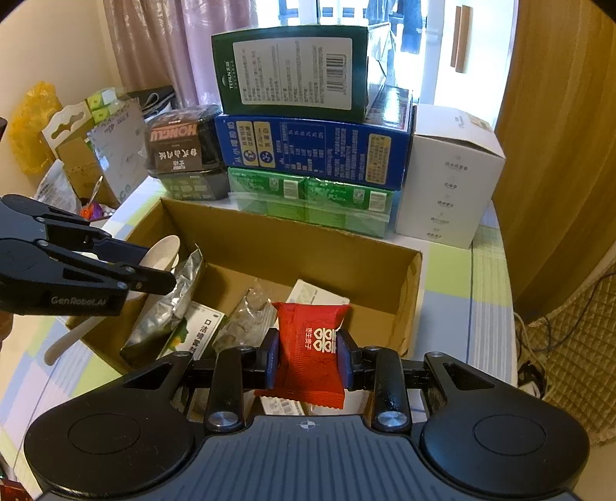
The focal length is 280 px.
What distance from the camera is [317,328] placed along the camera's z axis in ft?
0.45

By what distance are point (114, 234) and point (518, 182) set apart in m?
0.86

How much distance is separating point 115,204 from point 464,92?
4.477 feet

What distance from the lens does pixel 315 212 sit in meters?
0.45

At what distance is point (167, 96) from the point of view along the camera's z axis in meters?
1.20

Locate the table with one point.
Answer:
(481, 292)

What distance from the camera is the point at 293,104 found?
1.071 ft

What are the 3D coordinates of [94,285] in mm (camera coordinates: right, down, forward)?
(-110, 10, 122)

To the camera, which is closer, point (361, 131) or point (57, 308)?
point (57, 308)

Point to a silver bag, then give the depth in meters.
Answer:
(169, 304), 0.334 meters

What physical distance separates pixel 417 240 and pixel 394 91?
0.27 m

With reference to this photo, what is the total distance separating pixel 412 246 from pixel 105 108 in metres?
1.43

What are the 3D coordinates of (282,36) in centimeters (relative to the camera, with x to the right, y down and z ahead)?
(-2.4, -26.5, 25.4)

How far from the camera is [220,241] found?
376mm

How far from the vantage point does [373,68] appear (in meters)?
0.29

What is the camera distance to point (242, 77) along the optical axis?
31.2cm

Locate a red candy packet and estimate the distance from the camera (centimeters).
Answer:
(312, 347), 13.3 centimeters

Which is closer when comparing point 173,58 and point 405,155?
point 405,155

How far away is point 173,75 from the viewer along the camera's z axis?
46.62 inches

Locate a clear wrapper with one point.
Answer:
[246,320]

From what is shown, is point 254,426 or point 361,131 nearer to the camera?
point 254,426
